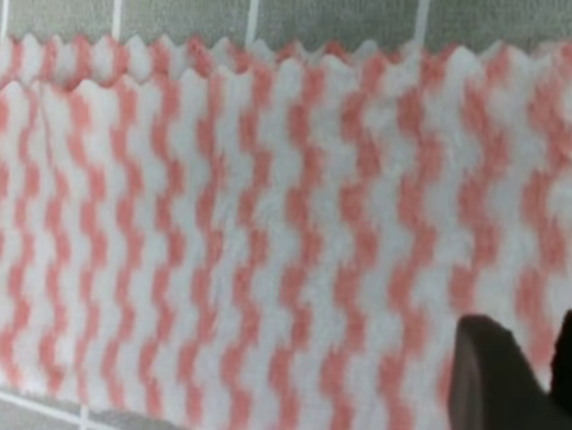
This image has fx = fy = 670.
[request] How far does the camera sit from the surface at (322, 22) (centimeters)? Digits only.
[reply] 18
[request] Camera-to-surface at (244, 176) range (centimeters)? Digits only.
[reply] 18
[request] Which sits in front relative to the camera, the surface at (182, 429) or the surface at (331, 178)?
[reply] surface at (331, 178)
[request] Tell me the distance from the viewpoint to the surface at (445, 232). [centimeters] Digits only.
[reply] 16
[request] Could you estimate how far the surface at (296, 384) is from the camera (centimeters)? Digits only.
[reply] 17
